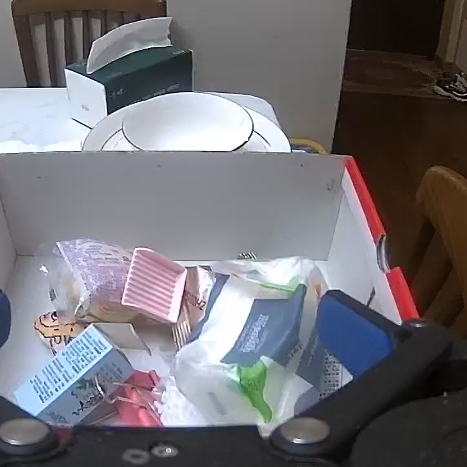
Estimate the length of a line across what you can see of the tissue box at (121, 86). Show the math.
True size ≈ 16.3 cm
Opposite edges: (68, 98), (192, 71)
Size in pixels = √((192 − 68)² + (98 − 71)²) = 127 px
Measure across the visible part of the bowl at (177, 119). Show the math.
True size ≈ 11.6 cm
Opposite edges: (122, 121), (252, 122)
Size in pixels = √((252 − 122)² + (122 − 121)²) = 130 px
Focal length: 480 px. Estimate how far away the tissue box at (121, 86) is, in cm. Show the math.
Depth = focal length × true size ÷ size in pixels = 480 × 16.3 ÷ 127 = 61.6 cm
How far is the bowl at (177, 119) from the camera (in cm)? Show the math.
Depth = focal length × true size ÷ size in pixels = 480 × 11.6 ÷ 130 = 42.8 cm
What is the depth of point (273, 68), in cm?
130.3
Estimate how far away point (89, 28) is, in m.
1.263
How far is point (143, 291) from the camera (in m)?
0.315
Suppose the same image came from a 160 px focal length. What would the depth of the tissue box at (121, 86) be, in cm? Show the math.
Depth = focal length × true size ÷ size in pixels = 160 × 16.3 ÷ 127 = 20.5 cm
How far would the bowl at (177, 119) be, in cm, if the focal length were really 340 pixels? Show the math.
Depth = focal length × true size ÷ size in pixels = 340 × 11.6 ÷ 130 = 30.3 cm
